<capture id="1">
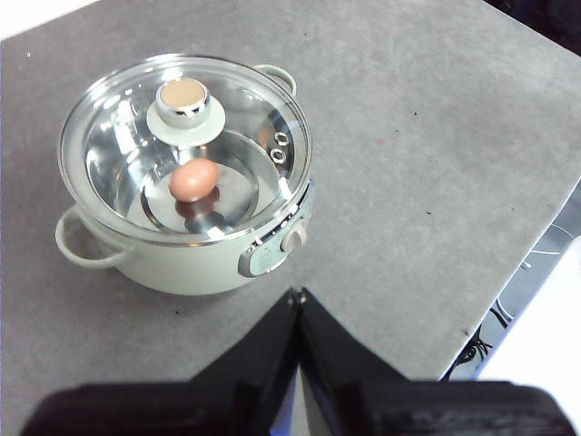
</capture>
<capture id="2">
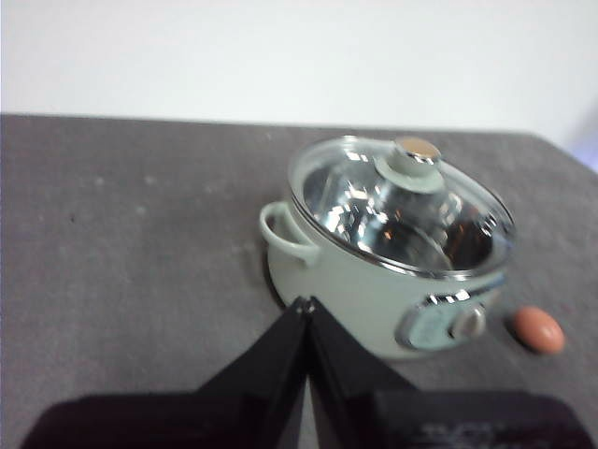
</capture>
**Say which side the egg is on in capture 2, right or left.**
right

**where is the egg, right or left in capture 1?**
left

